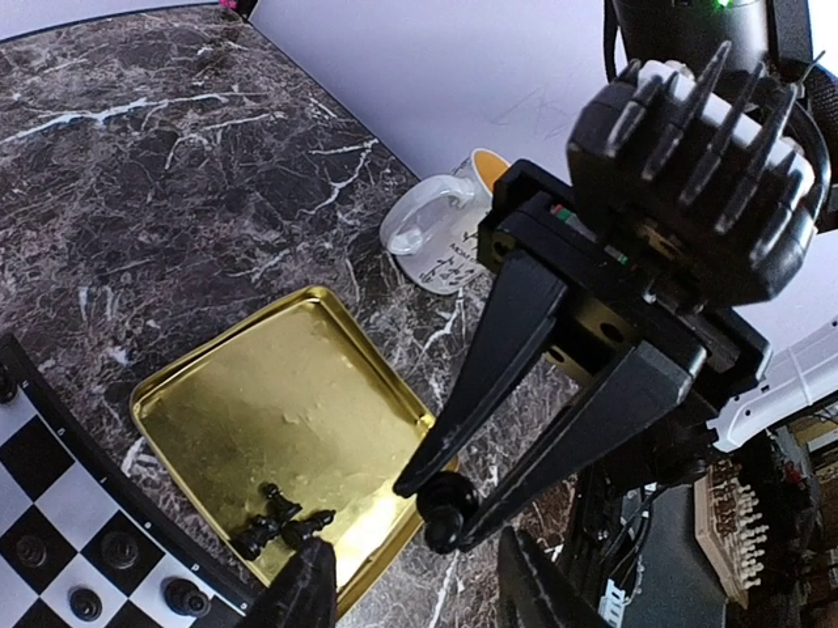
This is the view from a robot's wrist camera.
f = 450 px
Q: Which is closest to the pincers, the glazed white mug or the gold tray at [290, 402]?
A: gold tray
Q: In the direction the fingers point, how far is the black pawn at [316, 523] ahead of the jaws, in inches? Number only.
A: 4.3
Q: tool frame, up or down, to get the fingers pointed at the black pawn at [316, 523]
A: down
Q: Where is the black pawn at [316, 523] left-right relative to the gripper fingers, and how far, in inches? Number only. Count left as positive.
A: +2.3
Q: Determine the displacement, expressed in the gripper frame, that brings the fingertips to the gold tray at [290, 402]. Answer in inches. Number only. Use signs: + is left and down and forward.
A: +3.1, +3.1, +6.7
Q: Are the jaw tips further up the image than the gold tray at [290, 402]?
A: no
